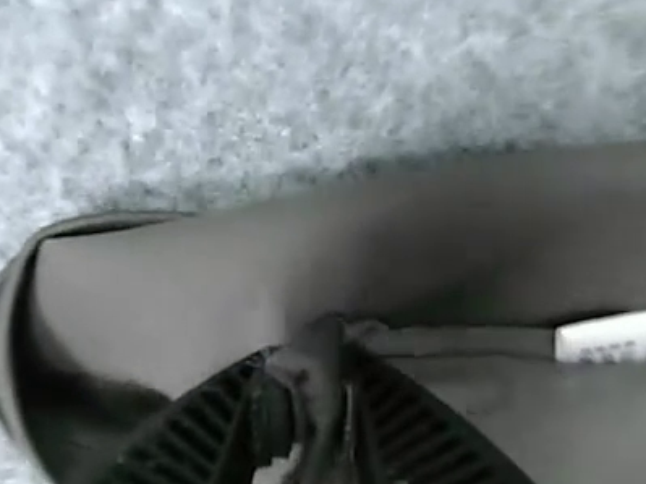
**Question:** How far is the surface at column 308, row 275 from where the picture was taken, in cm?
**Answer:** 13.2 cm.

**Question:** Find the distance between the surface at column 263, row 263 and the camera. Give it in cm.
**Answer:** 13.1 cm.

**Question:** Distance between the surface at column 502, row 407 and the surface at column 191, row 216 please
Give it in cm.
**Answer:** 6.8 cm.

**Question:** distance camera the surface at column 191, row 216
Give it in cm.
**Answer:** 13.3 cm.

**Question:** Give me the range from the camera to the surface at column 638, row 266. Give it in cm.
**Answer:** 13.0 cm.

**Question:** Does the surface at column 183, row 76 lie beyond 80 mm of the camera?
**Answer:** Yep.

